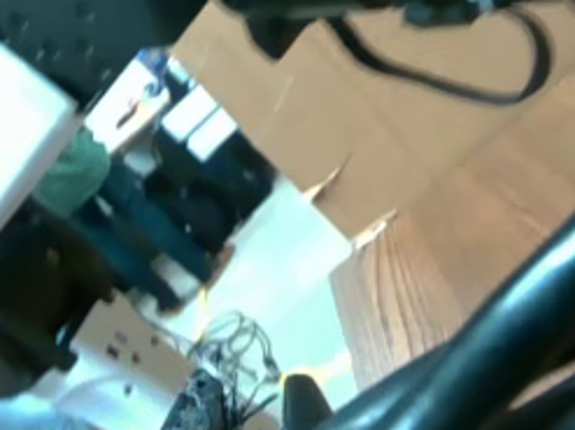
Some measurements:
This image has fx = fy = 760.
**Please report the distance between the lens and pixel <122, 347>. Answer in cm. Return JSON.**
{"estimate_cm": 43.5}

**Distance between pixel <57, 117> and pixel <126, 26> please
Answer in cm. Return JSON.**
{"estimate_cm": 6.7}

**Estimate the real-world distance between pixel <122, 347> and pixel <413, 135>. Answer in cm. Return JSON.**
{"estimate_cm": 64.8}

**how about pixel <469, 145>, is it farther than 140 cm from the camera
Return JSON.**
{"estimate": false}

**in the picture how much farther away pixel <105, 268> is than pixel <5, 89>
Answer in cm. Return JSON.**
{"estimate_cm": 17.6}

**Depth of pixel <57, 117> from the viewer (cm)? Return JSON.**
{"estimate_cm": 27.8}

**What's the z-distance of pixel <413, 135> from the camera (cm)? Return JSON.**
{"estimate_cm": 100.0}

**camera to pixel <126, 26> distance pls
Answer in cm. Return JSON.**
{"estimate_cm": 22.7}

